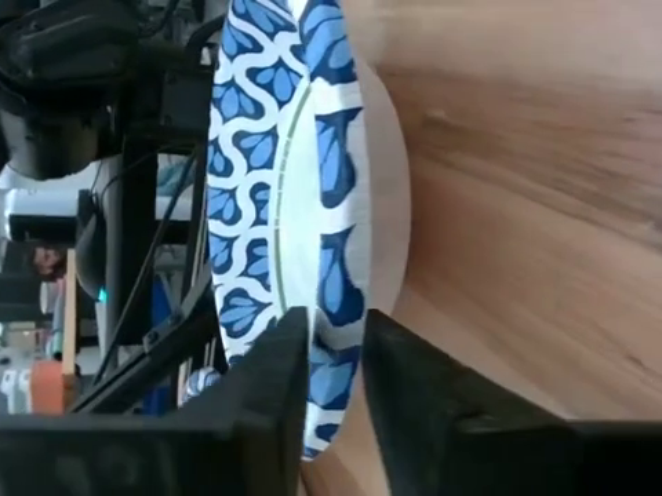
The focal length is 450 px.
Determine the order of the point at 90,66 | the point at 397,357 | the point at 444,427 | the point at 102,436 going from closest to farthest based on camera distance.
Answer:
the point at 102,436
the point at 444,427
the point at 397,357
the point at 90,66

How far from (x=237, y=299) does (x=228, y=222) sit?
36 mm

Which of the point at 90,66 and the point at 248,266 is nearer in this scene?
the point at 248,266

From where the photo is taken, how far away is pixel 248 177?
0.664 ft

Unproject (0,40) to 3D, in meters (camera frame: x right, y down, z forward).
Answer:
(-0.172, -0.108, 0.217)

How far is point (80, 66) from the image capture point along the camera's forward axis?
23.7 cm

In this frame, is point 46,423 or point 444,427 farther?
point 444,427

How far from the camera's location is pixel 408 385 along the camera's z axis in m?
0.073

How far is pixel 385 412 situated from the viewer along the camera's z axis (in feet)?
0.271

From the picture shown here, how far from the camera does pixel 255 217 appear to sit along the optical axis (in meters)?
0.206

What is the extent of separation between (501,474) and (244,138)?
0.579 ft

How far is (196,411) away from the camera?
0.196 ft

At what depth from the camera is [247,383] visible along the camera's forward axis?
0.221 feet

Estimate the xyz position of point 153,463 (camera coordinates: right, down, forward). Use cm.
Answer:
(-1.4, 1.7, 3.4)

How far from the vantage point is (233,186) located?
20.2 centimetres

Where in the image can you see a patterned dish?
[302, 207]

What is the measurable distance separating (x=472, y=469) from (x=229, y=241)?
0.169m
